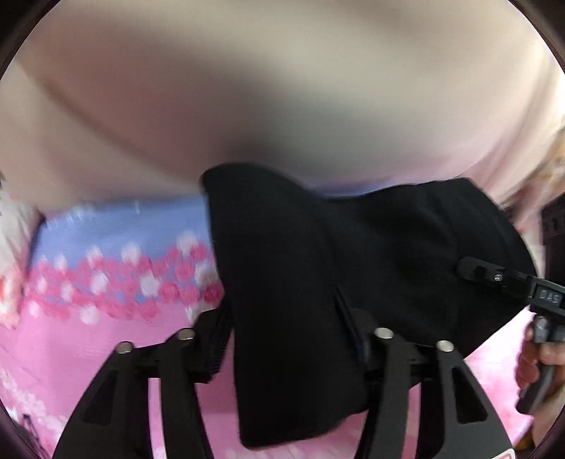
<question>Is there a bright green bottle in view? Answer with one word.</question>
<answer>No</answer>
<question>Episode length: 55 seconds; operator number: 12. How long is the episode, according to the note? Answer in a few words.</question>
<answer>55 seconds</answer>
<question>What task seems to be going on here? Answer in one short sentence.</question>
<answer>A piece of dark cloth is being handled, perhaps to fold it or lay it out.</answer>
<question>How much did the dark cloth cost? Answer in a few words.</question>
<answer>Can't tell from the photo.</answer>
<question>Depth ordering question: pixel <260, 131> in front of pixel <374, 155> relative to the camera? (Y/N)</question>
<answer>Y</answer>
